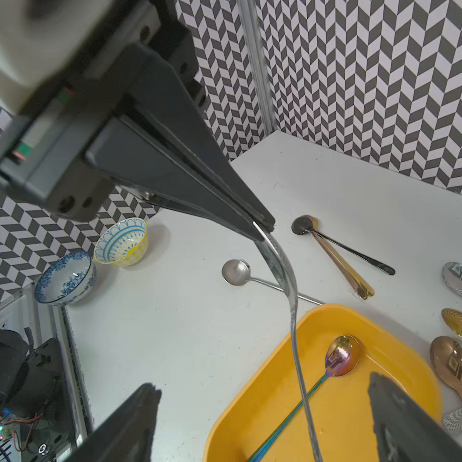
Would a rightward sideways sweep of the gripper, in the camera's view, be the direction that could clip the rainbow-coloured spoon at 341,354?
yes
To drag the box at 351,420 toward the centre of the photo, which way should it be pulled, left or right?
left
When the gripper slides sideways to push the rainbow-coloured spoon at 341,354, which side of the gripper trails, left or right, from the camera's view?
left
